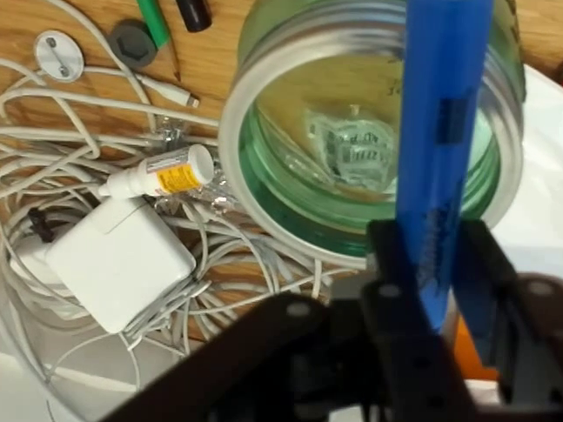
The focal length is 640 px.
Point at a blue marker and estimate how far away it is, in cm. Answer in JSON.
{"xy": [449, 16], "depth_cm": 12.9}
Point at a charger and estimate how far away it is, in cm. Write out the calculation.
Position in the image: (117, 257)
Edge pixels: (75, 297), (164, 223)
Size in the image = sqrt((164 - 75)^2 + (297 - 223)^2) = 116 px
Actual size ≈ 7.8 cm
Depth = focal length * actual size / size in the image = 640 * 7.8 / 116 = 43.0 cm
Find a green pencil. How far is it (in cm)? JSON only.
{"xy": [144, 5], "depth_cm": 33.9}
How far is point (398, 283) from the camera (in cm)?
13.0
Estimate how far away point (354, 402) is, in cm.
12.6
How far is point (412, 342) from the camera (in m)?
0.102
